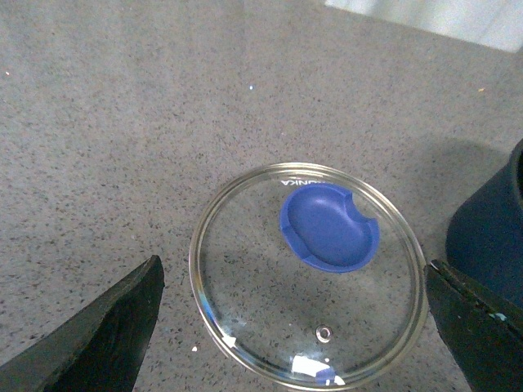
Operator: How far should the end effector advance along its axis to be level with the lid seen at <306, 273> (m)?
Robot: 0.097
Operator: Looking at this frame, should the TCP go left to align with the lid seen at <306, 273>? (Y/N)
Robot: N.
